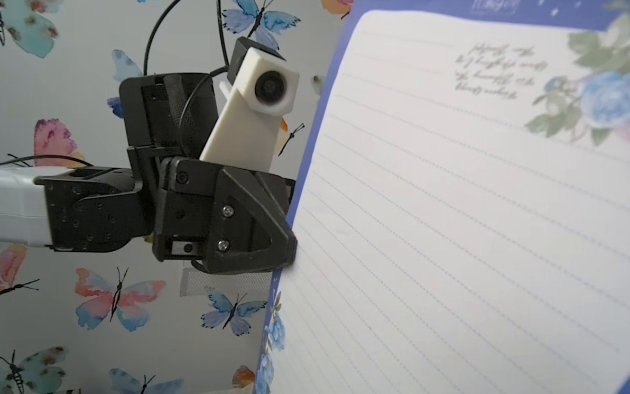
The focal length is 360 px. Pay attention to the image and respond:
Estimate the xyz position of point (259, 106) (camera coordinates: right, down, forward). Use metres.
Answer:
(-0.032, -0.051, 0.229)

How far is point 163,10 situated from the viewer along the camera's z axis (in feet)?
2.078

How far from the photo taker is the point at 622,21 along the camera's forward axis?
3.50 inches

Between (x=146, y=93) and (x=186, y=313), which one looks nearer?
(x=146, y=93)

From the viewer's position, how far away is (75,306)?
67.0 cm

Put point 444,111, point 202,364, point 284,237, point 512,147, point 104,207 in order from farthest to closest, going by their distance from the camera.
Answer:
point 202,364 → point 104,207 → point 284,237 → point 444,111 → point 512,147

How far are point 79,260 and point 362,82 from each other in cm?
67.2

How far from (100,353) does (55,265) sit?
18.1 centimetres

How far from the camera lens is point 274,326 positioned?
19.6cm

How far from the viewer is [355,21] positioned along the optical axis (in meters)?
0.184

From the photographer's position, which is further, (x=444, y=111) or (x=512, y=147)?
(x=444, y=111)

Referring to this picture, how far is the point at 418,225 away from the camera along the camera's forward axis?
0.128 meters

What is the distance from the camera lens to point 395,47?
0.514 feet

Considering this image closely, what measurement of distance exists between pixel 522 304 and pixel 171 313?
0.753m

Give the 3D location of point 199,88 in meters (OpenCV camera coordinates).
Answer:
(-0.080, -0.070, 0.268)

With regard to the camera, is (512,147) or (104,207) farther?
(104,207)

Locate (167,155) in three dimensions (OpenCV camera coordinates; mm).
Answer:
(-108, -27, 280)

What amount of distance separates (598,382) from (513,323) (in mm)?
23

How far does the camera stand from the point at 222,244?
21.7 cm

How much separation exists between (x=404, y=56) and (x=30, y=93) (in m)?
0.642

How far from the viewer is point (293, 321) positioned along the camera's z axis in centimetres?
18.2

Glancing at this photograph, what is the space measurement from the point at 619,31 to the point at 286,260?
0.151 metres

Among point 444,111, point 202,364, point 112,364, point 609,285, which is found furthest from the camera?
point 202,364
